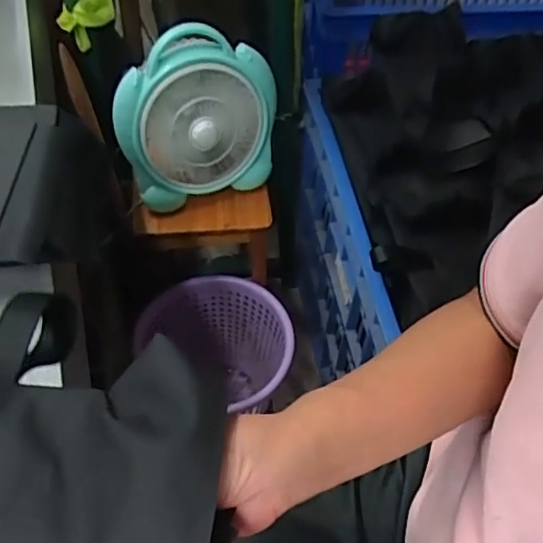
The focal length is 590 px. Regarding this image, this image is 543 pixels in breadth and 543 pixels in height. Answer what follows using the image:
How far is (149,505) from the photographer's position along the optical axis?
23.1 centimetres

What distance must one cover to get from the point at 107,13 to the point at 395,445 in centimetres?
76.3

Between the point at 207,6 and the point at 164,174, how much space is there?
371 millimetres

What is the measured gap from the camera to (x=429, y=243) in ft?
2.63

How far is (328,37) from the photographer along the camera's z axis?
124.5 cm

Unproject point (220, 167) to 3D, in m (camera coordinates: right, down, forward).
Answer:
(-0.084, -0.157, 0.989)

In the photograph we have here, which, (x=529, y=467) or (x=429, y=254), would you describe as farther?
(x=429, y=254)

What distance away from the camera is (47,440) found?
0.27 metres

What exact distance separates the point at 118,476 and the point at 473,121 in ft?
2.61

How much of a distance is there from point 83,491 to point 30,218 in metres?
0.30

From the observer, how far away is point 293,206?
1643mm

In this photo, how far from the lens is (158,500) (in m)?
0.23

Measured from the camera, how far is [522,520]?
27.8 centimetres

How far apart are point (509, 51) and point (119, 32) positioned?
3.167ft

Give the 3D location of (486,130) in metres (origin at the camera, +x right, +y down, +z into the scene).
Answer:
(0.299, -0.187, 0.882)

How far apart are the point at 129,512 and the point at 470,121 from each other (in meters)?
0.80

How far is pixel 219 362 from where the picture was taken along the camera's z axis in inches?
48.28

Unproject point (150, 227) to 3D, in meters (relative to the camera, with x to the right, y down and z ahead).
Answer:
(-0.195, -0.062, 0.962)

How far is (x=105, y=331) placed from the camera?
980mm
